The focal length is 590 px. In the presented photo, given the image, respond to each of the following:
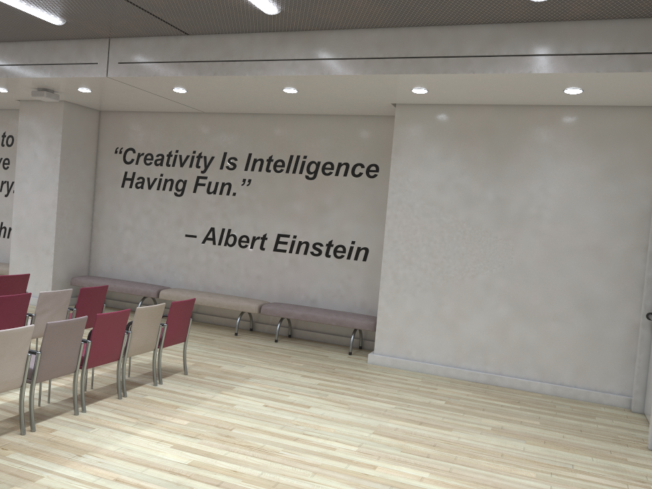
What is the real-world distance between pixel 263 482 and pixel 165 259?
21.8 feet

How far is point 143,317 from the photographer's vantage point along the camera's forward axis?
5.86 meters

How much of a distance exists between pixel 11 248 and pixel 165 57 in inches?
205

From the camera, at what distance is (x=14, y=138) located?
11.5 meters

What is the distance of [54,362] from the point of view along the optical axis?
489 cm

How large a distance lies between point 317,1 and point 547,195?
11.9 ft

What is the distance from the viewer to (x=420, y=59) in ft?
20.5

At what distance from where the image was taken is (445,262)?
7714 millimetres

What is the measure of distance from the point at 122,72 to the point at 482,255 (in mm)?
5185

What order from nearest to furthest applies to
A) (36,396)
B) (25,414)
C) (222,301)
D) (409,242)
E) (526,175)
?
(25,414)
(36,396)
(526,175)
(409,242)
(222,301)

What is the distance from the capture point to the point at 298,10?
239 inches

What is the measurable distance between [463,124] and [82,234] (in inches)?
274

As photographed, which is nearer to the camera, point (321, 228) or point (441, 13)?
point (441, 13)

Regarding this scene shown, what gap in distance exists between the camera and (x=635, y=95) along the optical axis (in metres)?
6.39

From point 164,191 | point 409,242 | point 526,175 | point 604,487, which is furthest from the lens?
point 164,191

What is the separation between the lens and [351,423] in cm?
559

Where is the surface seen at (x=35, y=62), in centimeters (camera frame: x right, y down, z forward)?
(-399, -250, 817)

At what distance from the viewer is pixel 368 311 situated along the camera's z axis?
897cm

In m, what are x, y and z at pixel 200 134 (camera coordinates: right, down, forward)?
(-2.12, -1.86, 10.01)

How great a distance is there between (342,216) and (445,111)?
2.32 m

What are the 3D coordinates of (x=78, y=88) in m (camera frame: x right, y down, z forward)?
(-3.63, -2.29, 8.72)

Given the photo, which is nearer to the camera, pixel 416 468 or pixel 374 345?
pixel 416 468

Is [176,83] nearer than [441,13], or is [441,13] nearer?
[441,13]
